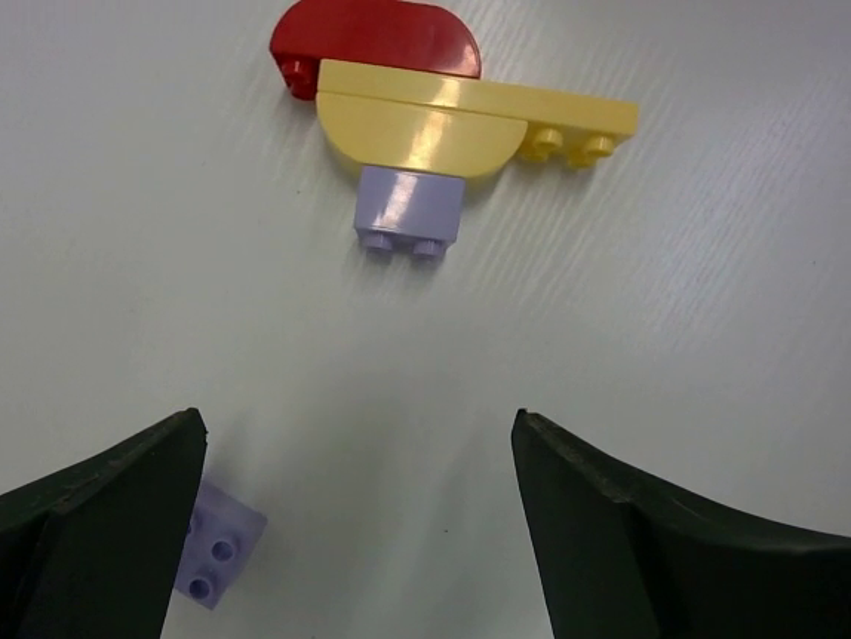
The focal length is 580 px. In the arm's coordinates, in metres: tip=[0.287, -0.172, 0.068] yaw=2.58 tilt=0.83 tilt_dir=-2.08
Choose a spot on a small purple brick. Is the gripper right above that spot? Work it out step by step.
Small purple brick: pixel (226, 530)
Where the gripper would land: (372, 400)
Offset right in the image ≈ -0.049 m
Offset up in the image ≈ -0.042 m
Image right, in the arm's axes = (cos(yaw), sin(yaw)) = (cos(2.58), sin(2.58)) = (-0.846, 0.533)
Image up, in the arm's axes = (-sin(yaw), cos(yaw)) = (-0.533, -0.846)
Move = offset right × image right + offset up × image up = -0.049 × (-0.846, 0.533) + (-0.042) × (-0.533, -0.846) = (0.064, 0.009) m
Goal = tip + move = (0.287, -0.172) + (0.064, 0.009) = (0.351, -0.163) m
Length of the move = √(0.064² + 0.009²) = 0.065 m
Lined up (within 0.02 m)? 0.065 ≥ 0.02, so no
